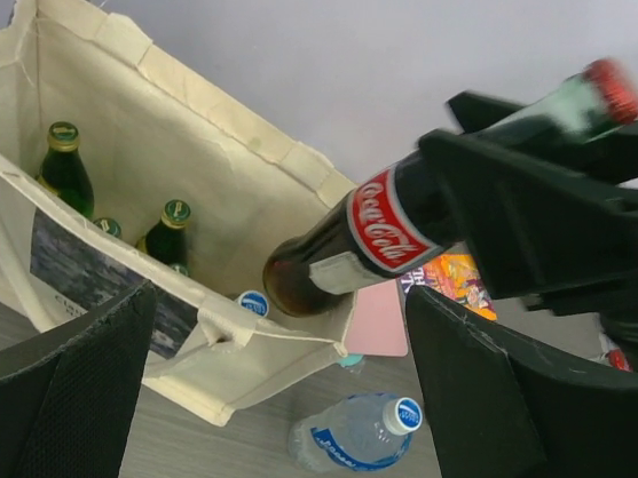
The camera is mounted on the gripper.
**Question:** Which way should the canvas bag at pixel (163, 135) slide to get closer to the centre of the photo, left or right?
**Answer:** right

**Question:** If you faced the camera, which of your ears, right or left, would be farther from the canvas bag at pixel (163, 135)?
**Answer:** left

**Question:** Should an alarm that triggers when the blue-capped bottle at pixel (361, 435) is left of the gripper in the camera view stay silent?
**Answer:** yes

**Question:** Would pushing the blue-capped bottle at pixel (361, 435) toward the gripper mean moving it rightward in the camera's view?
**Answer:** no

